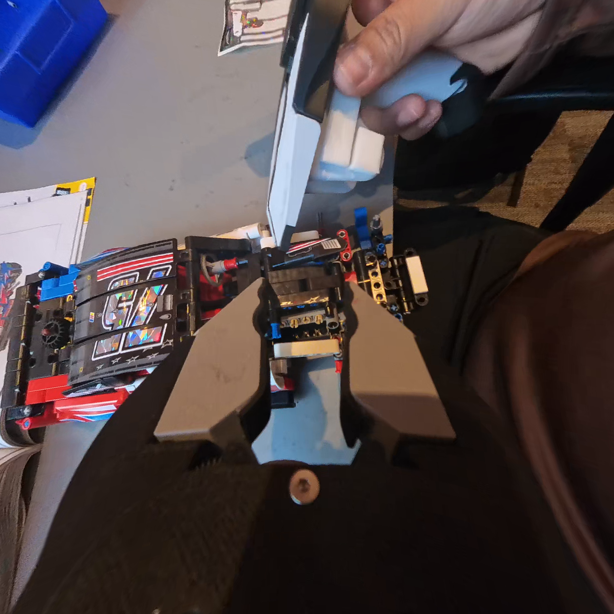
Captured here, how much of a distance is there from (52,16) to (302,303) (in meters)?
0.452

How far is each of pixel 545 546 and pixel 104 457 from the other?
0.292ft

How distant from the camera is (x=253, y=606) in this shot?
3.7 cm

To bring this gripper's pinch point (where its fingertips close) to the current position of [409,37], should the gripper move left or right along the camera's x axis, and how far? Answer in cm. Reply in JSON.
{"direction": "right", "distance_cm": 4.6}

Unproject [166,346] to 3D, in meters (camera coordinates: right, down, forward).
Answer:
(-0.076, 0.021, 0.139)

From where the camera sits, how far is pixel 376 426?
0.066m

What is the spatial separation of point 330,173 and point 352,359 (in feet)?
0.355

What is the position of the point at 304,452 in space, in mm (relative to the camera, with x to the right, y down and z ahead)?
(-2, 100, 176)

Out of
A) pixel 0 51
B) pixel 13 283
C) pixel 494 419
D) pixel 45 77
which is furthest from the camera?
pixel 0 51

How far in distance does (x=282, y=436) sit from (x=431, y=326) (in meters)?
0.181

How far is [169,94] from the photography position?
0.937ft

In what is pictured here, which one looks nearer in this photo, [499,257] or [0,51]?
[499,257]

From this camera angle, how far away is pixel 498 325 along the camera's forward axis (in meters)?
0.192

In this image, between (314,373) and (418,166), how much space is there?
33.64 inches

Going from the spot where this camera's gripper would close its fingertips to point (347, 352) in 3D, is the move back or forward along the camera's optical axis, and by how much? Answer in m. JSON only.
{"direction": "back", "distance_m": 0.065}

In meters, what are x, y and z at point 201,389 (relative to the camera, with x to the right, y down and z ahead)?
(-0.030, 0.024, 0.073)

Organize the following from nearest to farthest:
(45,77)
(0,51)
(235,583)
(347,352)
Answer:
(235,583)
(347,352)
(45,77)
(0,51)

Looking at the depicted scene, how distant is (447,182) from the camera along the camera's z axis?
0.861m

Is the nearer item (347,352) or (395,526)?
(395,526)

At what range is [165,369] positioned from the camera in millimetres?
80

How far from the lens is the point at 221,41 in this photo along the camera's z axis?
28.8 centimetres

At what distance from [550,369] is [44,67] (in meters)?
0.561

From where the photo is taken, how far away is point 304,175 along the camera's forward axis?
132 mm

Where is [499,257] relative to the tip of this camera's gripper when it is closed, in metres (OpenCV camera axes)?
(0.201, -0.036, 0.115)

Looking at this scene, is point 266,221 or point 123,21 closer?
point 266,221

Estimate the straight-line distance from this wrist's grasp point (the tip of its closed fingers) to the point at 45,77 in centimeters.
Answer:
43.1

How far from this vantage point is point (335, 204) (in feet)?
0.705
